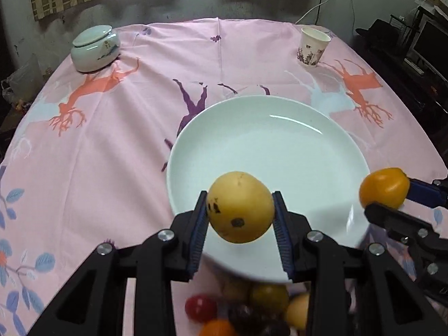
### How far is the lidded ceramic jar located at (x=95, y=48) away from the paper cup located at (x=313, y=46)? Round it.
The estimated distance from the paper cup to the lidded ceramic jar is 19 in.

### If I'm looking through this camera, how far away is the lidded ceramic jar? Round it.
By my estimate, the lidded ceramic jar is 14 in from the camera.

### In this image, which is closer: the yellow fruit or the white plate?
Comparing how far the yellow fruit and the white plate are from the camera, the nearer is the yellow fruit.

